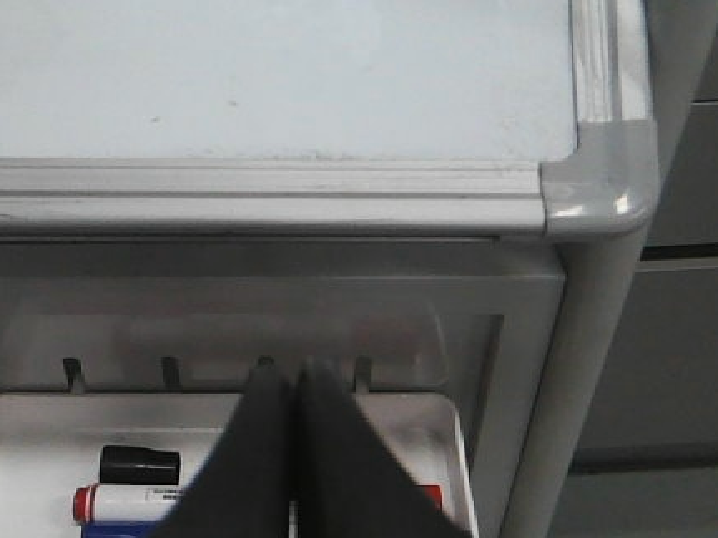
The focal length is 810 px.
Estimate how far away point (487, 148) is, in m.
0.224
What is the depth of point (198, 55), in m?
0.231
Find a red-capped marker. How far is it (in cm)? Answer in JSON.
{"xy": [133, 502], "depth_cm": 32.6}
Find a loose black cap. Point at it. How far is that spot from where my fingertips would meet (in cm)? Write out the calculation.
Where the fingertips would meet: at (301, 426), depth ≈ 11.7 cm
Loose black cap: at (138, 462), depth ≈ 33.8 cm
Forward = object depth - fingertip depth = 33.8 - 11.7 = 22.1 cm
Right of the fingertips ≈ -6.6 cm
Down from the fingertips ≈ 7.5 cm
Straight-line distance = √(forward² + right² + down²) = √(22.1² + (-6.6)² + 7.5²) = 24.3 cm
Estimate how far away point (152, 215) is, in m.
0.219
